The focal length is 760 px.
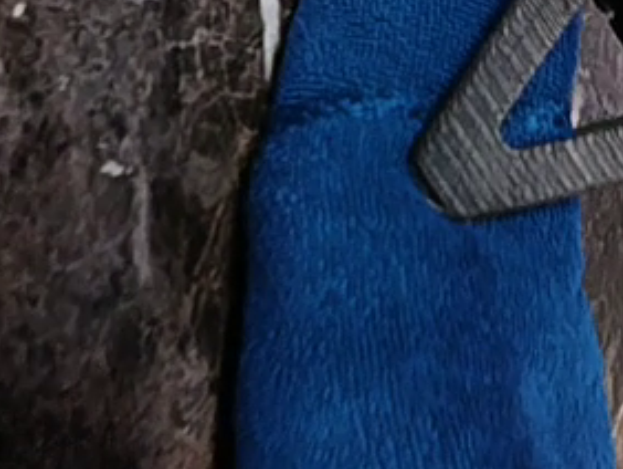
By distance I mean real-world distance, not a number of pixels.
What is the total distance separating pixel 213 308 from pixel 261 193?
0.93 inches

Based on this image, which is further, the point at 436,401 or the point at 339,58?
the point at 339,58

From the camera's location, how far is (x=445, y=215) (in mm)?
112

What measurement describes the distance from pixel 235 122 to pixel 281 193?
23mm

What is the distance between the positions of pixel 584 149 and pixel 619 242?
178 millimetres

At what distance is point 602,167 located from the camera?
0.113 metres

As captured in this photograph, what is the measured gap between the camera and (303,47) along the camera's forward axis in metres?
0.128

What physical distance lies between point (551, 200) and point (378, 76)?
0.034 m

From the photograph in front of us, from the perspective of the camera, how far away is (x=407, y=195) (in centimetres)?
11.3

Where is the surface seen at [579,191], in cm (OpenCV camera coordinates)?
(4.2, -0.6, 11.4)

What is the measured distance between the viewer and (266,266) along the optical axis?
4.54 inches

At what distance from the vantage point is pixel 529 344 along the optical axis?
107 mm

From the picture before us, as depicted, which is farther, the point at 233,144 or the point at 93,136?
the point at 233,144

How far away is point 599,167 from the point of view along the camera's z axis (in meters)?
0.113

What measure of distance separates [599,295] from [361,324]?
0.180m

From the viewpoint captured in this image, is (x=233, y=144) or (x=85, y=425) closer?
(x=85, y=425)

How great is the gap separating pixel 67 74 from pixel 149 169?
2.1 centimetres

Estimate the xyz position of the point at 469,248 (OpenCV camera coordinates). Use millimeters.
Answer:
(23, 2, 110)

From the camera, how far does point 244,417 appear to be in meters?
0.113

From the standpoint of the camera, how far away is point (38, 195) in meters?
0.106

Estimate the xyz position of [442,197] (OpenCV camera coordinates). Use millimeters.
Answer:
(20, -5, 112)
